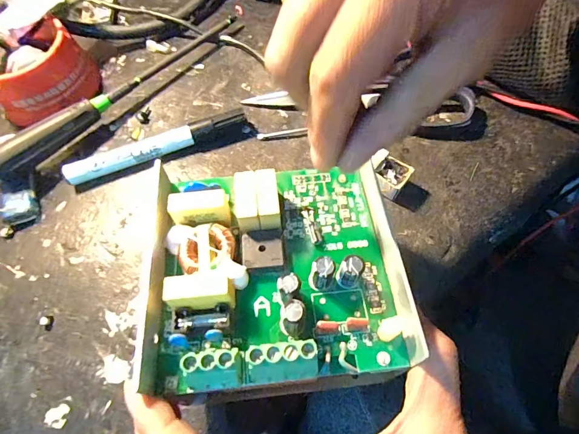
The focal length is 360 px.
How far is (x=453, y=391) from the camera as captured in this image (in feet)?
0.465

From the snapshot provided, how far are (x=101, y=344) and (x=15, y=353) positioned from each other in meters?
0.053

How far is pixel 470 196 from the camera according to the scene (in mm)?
254

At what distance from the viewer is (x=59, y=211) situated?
264 mm

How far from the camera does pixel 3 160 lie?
0.254m

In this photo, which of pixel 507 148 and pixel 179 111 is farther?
pixel 179 111

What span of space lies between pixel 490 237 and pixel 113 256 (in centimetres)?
26.2

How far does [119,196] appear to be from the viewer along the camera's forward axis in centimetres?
26.4

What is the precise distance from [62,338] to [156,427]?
5.24 inches

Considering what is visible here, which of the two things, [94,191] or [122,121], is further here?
[122,121]

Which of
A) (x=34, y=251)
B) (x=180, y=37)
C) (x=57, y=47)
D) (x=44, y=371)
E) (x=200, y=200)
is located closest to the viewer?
(x=200, y=200)

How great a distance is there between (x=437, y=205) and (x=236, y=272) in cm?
16.0

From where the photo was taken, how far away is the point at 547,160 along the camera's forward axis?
268 mm

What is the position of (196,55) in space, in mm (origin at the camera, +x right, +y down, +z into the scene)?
(-87, -151, 335)

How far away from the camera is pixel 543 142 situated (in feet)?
0.892

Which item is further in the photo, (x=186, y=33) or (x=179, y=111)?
(x=186, y=33)

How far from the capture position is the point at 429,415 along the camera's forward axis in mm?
139

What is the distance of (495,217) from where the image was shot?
25.1cm

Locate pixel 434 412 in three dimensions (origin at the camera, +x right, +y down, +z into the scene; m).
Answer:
(0.056, 0.076, 0.139)

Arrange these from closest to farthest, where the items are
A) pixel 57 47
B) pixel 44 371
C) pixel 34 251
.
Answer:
pixel 44 371
pixel 34 251
pixel 57 47

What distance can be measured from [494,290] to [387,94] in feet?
1.067

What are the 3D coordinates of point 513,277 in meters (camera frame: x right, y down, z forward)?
(0.230, 0.063, 0.369)

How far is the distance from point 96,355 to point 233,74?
0.802ft
